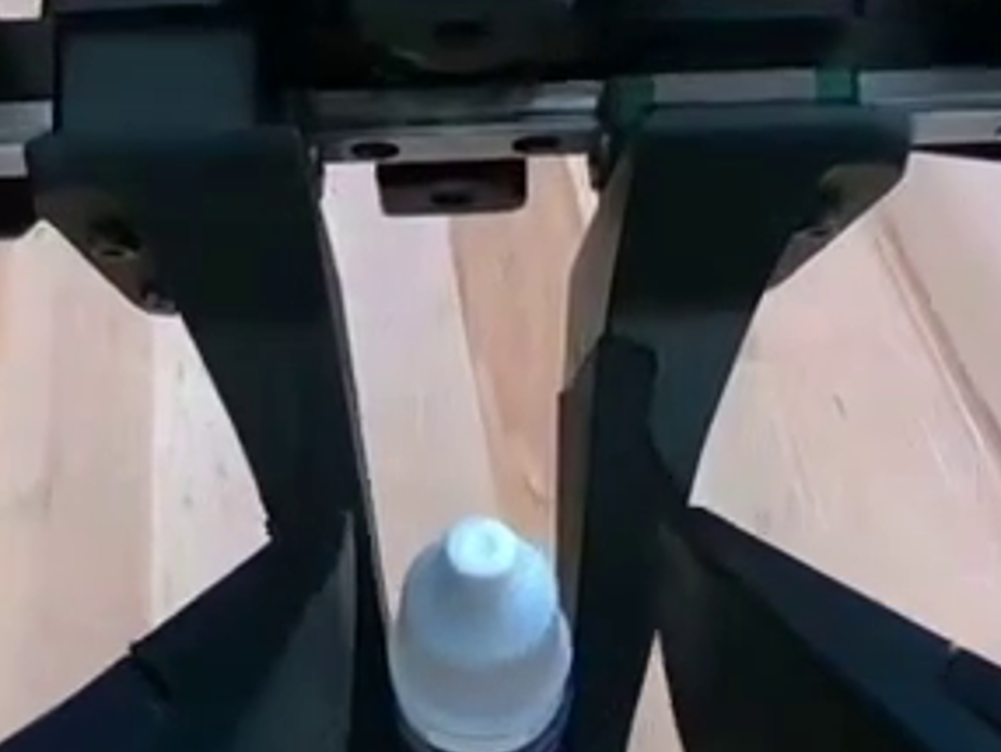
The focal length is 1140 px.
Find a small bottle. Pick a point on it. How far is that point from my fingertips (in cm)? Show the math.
Where the fingertips would meet: at (531, 573), depth: about 10.9 cm
Small bottle: at (477, 648), depth: about 10.4 cm
Forward = object depth - fingertip depth = 10.4 - 10.9 = -0.5 cm
Right of the fingertips: about -0.5 cm
Down from the fingertips: about 0.6 cm
Total distance = sqrt(forward^2 + right^2 + down^2) = sqrt((-0.5)^2 + (-0.5)^2 + 0.6^2) = 0.9 cm
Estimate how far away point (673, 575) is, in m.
0.099
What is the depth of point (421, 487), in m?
0.302
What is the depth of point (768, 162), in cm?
11.4
